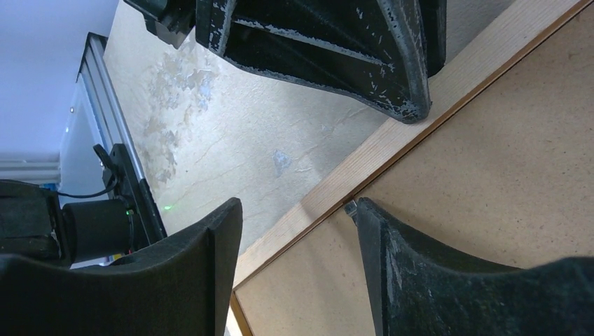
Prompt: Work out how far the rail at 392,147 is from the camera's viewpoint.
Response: 134 millimeters

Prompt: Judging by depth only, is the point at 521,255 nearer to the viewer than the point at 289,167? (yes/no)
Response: Yes

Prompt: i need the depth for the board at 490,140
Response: 117 millimeters

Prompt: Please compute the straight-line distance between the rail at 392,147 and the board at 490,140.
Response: 37 millimeters

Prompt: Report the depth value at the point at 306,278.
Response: 180 millimeters

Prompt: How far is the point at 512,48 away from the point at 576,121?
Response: 32 millimeters

